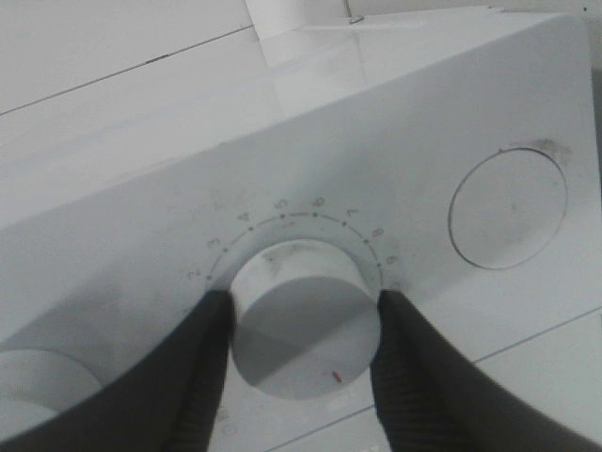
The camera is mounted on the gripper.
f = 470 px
Query: Tell me how wide the round button is. (in cm)
Result: 3.4 cm
Query: Tell me how far into the scene the round button sits, measured from the camera. (in cm)
Result: 12.5 cm
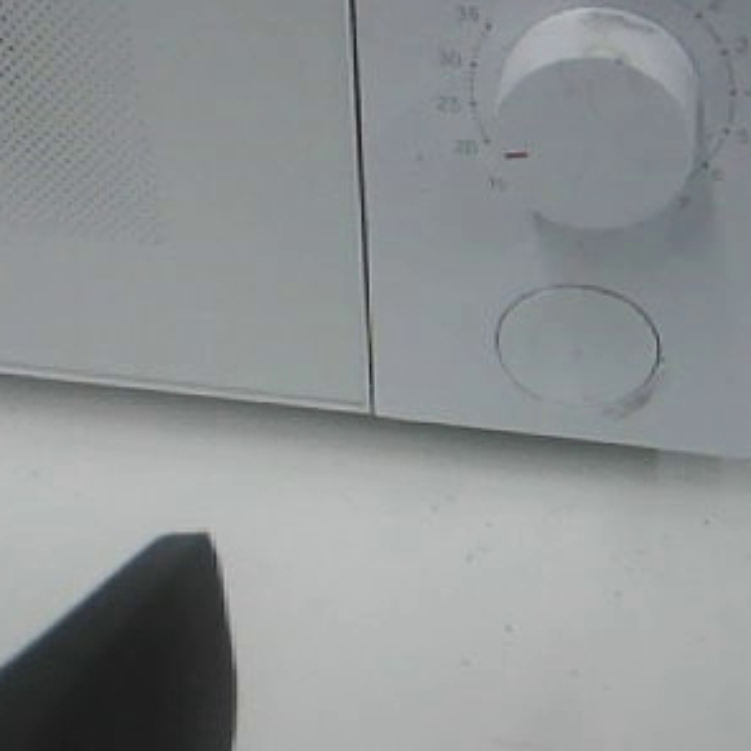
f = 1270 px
Query: Tell me how wide the round door button is. (in cm)
Result: 3.5 cm
Query: Tell me how far into the scene the round door button sits, measured from the camera. (in cm)
Result: 27.3 cm
